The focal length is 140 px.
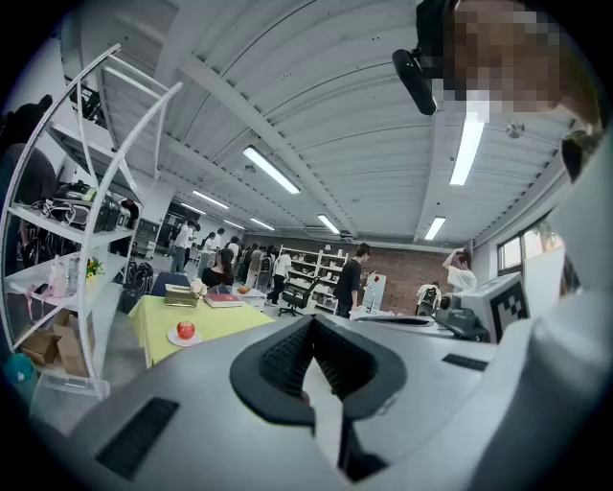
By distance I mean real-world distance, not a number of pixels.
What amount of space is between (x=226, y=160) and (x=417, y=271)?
5.99 meters

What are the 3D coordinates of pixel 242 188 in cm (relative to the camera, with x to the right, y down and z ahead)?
(-177.4, -150.7, 357.4)

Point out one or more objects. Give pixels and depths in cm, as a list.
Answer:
- apple (187, 329): 44.2 cm

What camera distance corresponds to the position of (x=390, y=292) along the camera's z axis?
13.598ft

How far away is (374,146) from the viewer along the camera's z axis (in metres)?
1.64

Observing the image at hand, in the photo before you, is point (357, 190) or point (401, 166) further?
point (357, 190)

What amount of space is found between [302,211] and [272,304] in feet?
9.57

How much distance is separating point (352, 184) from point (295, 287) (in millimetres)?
4153

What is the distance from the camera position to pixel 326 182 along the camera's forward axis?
108.78 inches

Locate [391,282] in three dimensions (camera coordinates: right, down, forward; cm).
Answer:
(266.7, 123.5, 422.7)

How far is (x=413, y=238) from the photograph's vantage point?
4.15 meters

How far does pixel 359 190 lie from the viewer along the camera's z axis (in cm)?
272.6

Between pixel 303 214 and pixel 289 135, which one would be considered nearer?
pixel 289 135

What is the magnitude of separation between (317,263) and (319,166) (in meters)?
3.57

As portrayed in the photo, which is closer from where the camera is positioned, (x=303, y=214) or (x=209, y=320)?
(x=209, y=320)

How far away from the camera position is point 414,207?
105.30 inches

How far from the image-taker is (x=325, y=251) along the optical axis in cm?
535.1

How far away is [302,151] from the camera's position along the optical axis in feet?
6.79
